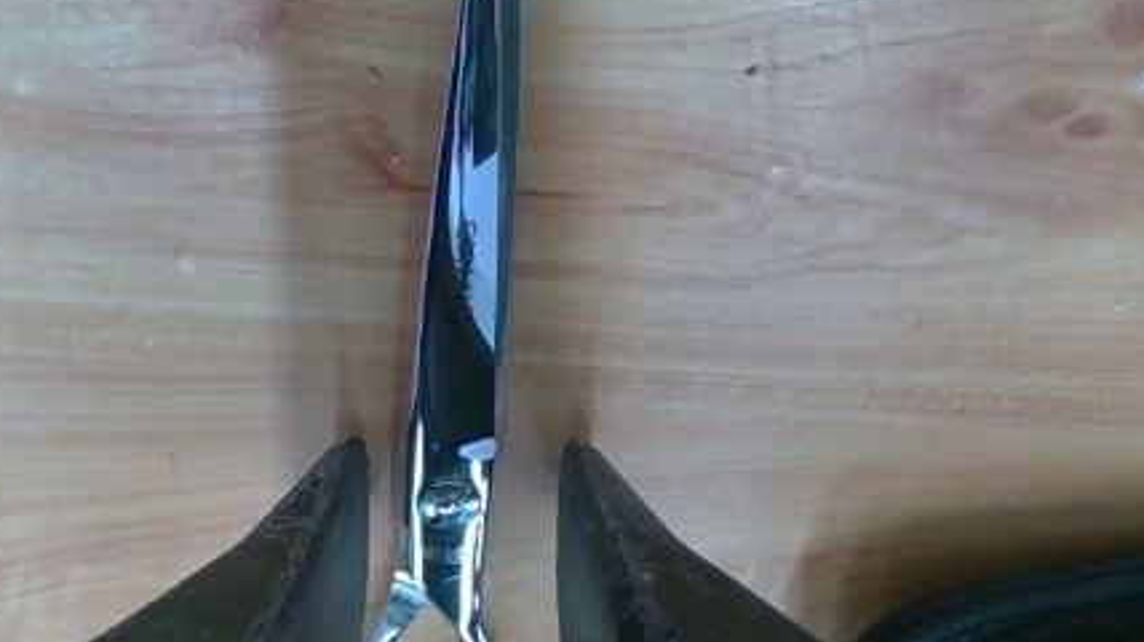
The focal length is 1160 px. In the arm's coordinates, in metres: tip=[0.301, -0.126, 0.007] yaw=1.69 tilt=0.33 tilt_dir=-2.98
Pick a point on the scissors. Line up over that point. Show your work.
Scissors: pixel (471, 218)
Where the gripper would land: (461, 470)
Offset right in the picture ≈ 0.001 m
Offset up in the picture ≈ 0.038 m
Picture right, in the arm's axes = (cos(yaw), sin(yaw)) = (cos(1.69), sin(1.69)) = (-0.119, 0.993)
Picture up, in the arm's axes = (-sin(yaw), cos(yaw)) = (-0.993, -0.119)
Move = offset right · picture right + offset up · picture up = 0.001 · (-0.119, 0.993) + 0.038 · (-0.993, -0.119) = (-0.038, -0.004) m
Goal = tip + move = (0.301, -0.126) + (-0.038, -0.004) = (0.263, -0.130) m
Distance to move = √((-0.038)² + (-0.004)²) = 0.038 m
Lined up before the move (within 0.02 m)? 0.038 ≥ 0.02, so no
